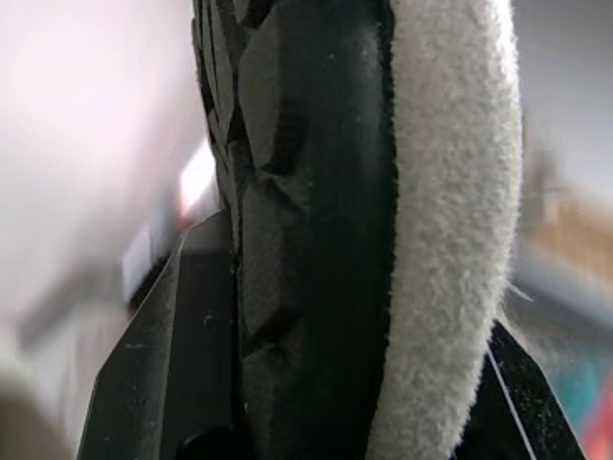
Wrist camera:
Question: What's the 3D distance point 245,298 to point 260,447?
Answer: Around 0.5 inches

Question: what is distance of point 571,449 to the camera
Answer: Around 2.6 inches

Question: Compute the depth of point 253,427 in camera coordinates.
Answer: Around 2.5 inches

Question: How far apart, point to point, are point 354,129 and point 253,427?
Answer: Around 1.1 inches

